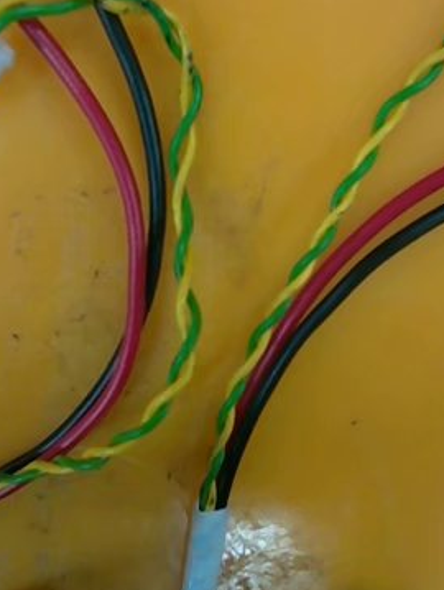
1. Camera distance of the spot at column 46, row 202? Use a full sentence.
The z-distance from the camera to the spot at column 46, row 202 is 7.1 centimetres.
2. From the viewpoint of this shot, is the spot at column 83, row 253 under 5 centimetres away?
no
3. what is distance of the spot at column 425, row 255 to the camera
Use a full sentence.
The photo places the spot at column 425, row 255 at a depth of 7.4 centimetres.
4. Say the depth of the spot at column 204, row 119. Use a full sentence.
Seen from the camera, the spot at column 204, row 119 lies at a depth of 6.8 centimetres.
